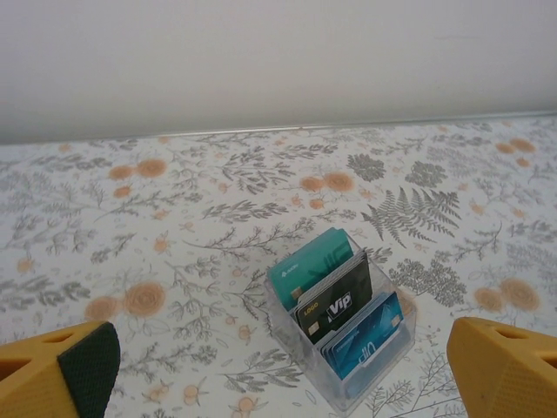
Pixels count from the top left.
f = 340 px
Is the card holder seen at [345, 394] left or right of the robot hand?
right

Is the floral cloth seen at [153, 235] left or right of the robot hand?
left

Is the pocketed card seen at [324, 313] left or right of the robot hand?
right

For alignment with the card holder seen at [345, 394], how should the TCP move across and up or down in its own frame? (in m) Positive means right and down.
[0.053, 0.177]

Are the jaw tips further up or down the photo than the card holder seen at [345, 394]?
up

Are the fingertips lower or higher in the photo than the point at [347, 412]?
higher

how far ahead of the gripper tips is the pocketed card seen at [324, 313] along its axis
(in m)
0.161

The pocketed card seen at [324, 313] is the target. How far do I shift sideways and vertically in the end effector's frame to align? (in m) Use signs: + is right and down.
[0.039, 0.137]

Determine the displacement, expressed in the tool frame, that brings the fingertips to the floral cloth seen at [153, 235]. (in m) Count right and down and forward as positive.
[-0.147, 0.128, 0.278]

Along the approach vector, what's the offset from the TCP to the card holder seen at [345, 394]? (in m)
0.112

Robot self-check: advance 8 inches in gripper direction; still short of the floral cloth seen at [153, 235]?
yes

